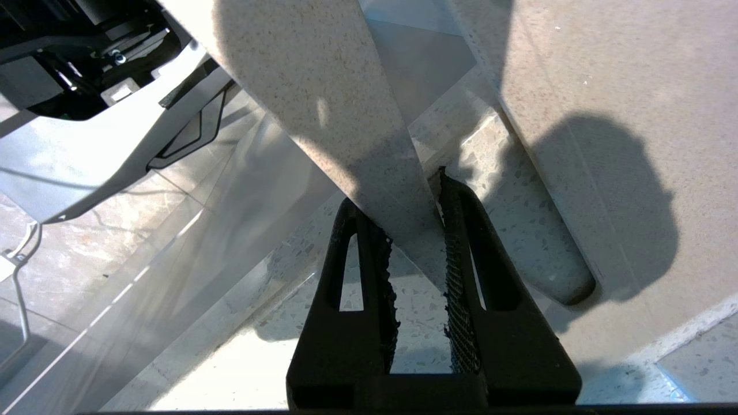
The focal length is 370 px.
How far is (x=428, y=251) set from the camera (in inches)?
4.93
